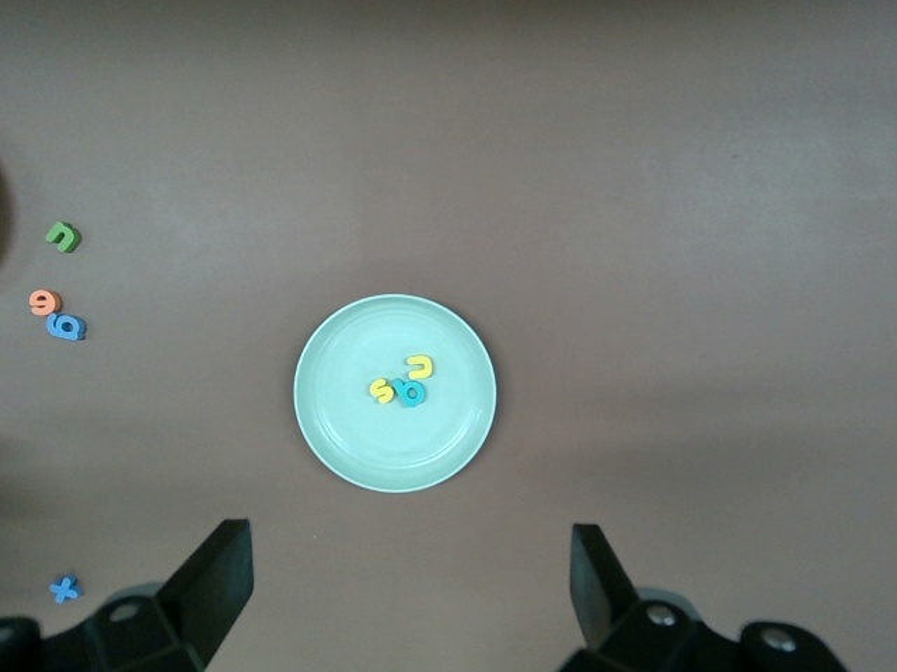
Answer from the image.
Prompt: What distance is the round mint-green plate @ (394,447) from the robot's fingertips in centimeters?
Response: 40.3 centimetres

